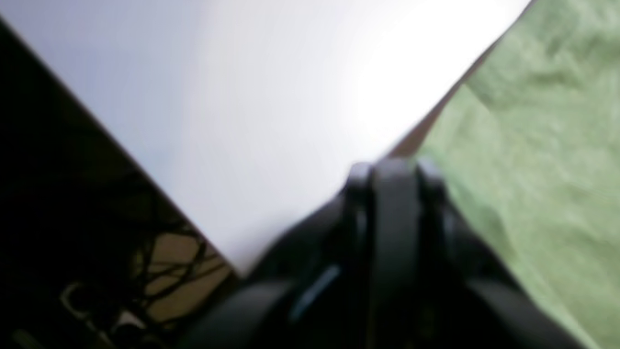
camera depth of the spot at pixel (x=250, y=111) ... 19 cm
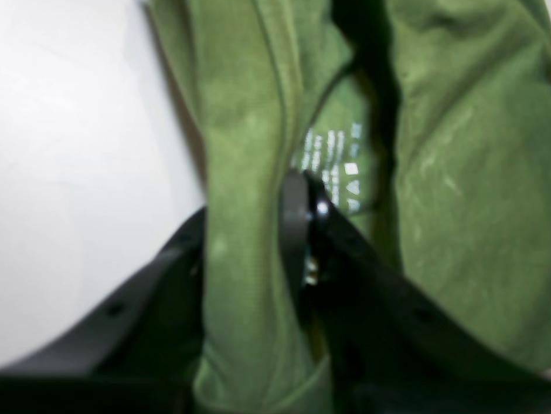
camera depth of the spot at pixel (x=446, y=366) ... 5 cm
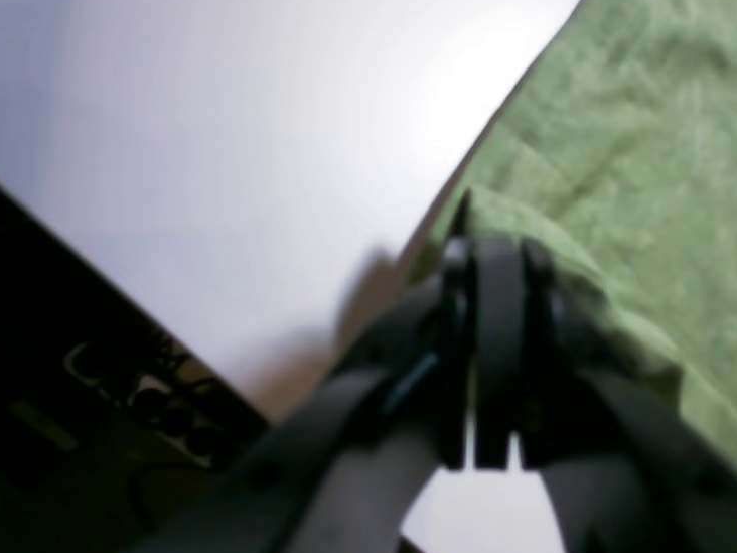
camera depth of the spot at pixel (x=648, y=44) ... 18 cm
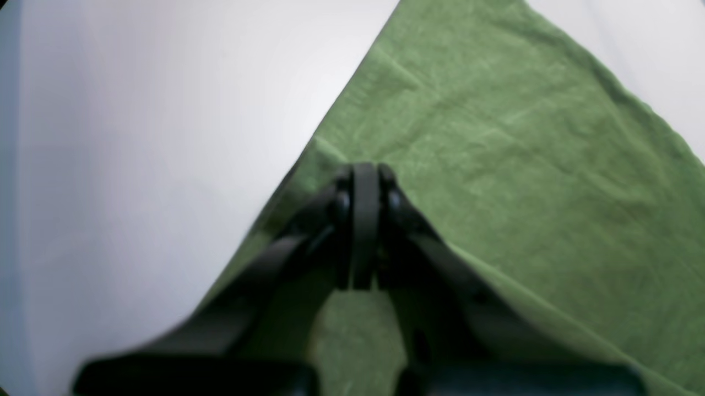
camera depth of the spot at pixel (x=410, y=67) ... 21 cm
